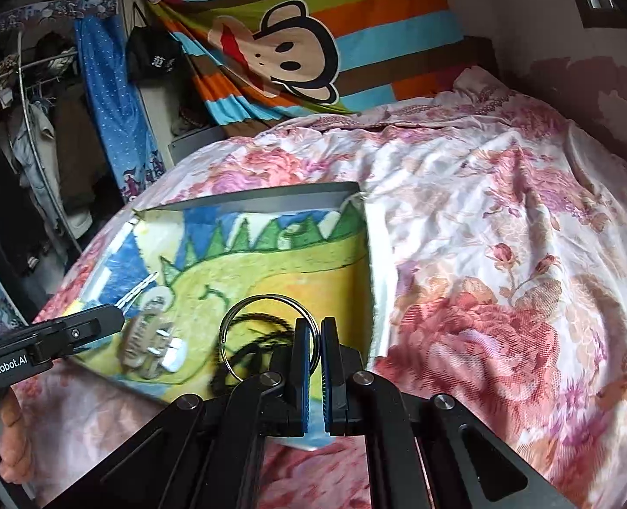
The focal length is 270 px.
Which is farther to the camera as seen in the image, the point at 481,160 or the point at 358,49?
the point at 358,49

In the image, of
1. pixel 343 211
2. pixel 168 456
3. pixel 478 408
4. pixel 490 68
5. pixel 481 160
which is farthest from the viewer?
pixel 490 68

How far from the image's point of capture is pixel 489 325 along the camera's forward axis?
15.6 cm

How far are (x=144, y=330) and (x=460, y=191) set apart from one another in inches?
17.20

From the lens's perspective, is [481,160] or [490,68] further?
[490,68]

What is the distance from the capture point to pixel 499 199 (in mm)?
319

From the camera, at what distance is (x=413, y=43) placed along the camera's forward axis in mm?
1003

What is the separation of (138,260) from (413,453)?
387mm

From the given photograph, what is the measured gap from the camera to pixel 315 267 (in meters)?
0.250

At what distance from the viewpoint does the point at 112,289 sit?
0.280 meters

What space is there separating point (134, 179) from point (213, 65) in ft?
2.208

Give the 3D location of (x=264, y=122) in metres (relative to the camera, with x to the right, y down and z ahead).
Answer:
(-0.228, -0.620, 1.122)

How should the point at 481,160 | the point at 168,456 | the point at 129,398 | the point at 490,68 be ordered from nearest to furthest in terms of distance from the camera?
the point at 168,456
the point at 129,398
the point at 481,160
the point at 490,68

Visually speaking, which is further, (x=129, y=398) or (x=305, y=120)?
(x=305, y=120)

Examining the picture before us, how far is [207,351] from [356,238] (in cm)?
17.0

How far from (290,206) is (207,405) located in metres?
0.271

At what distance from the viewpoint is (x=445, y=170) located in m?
0.455

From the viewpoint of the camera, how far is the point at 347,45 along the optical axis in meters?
1.078

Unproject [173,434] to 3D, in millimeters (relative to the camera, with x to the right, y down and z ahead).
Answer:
(-36, 47, 50)

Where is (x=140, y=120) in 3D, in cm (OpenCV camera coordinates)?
(-79.2, -62.5, 92.0)

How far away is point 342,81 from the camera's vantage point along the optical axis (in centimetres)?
119.4

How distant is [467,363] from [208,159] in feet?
2.164

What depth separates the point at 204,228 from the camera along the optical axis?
329 mm
